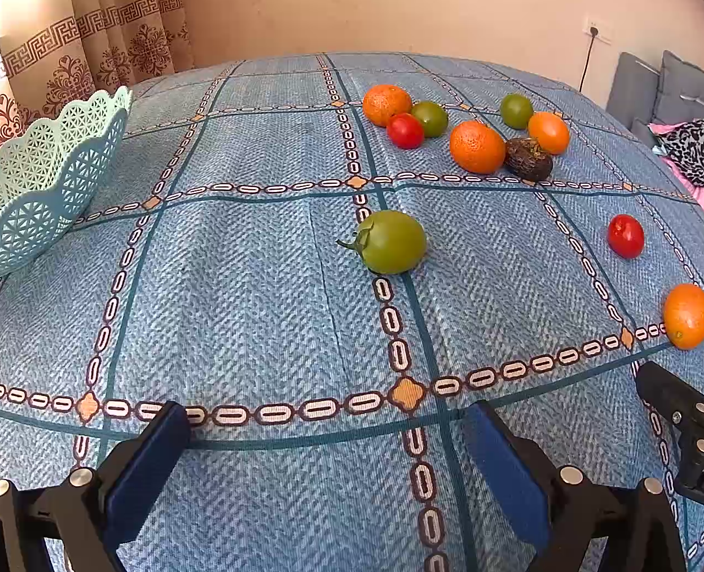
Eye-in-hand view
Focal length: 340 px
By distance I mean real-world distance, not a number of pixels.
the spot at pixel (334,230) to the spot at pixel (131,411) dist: 12.4 cm
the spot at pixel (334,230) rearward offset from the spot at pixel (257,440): 6.5 cm
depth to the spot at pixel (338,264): 15.4 cm
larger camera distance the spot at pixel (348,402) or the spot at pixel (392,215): the spot at pixel (392,215)
